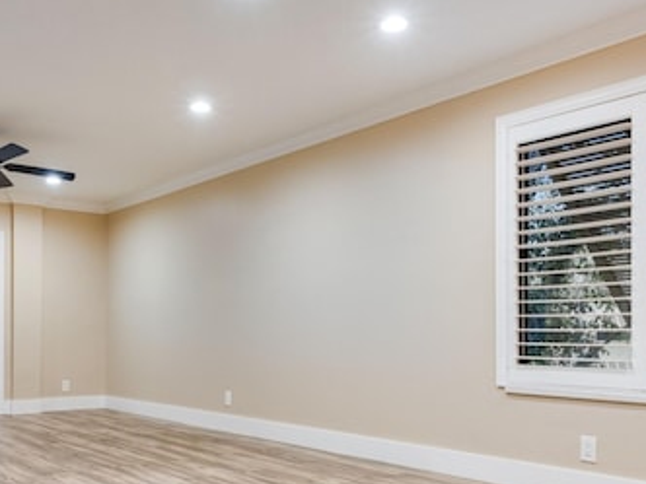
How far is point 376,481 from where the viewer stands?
4.12 meters

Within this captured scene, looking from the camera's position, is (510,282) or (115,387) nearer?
(510,282)

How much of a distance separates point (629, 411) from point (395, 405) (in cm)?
154

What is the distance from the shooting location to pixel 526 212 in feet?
14.0

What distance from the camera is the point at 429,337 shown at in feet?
15.2

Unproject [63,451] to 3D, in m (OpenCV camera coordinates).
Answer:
(-1.98, 1.60, 4.85)

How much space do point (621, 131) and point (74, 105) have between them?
3.47 m

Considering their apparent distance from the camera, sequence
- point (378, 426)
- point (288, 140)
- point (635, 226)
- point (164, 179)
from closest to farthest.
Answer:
1. point (635, 226)
2. point (378, 426)
3. point (288, 140)
4. point (164, 179)

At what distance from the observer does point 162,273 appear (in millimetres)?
7205

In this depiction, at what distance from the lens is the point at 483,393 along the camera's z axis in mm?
4295

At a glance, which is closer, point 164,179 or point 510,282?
point 510,282

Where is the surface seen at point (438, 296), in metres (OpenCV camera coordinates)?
(0.75, 0.37, 4.61)

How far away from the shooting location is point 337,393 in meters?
5.18

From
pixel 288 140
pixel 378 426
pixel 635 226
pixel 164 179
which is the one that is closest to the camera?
pixel 635 226

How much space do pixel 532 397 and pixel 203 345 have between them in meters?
3.45

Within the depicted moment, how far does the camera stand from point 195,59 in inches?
162

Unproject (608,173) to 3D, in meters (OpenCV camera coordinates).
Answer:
(1.50, -0.34, 3.94)

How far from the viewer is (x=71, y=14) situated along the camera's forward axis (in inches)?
137

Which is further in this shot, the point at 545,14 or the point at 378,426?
the point at 378,426

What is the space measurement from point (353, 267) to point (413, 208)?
0.67 m

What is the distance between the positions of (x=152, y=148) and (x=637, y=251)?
12.8 feet

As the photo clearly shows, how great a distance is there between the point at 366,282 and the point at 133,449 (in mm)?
2213

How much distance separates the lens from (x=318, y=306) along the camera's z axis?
5.45 meters
